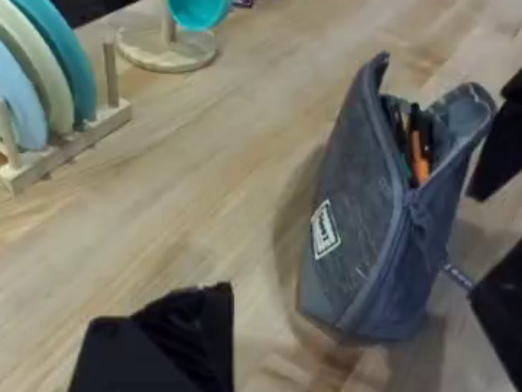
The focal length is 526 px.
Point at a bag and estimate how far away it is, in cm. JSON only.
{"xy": [370, 252], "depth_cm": 29.4}
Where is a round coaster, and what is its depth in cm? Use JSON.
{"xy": [165, 55], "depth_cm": 50.8}
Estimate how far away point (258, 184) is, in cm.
41.9
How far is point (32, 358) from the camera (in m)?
0.30
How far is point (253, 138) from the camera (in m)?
0.46
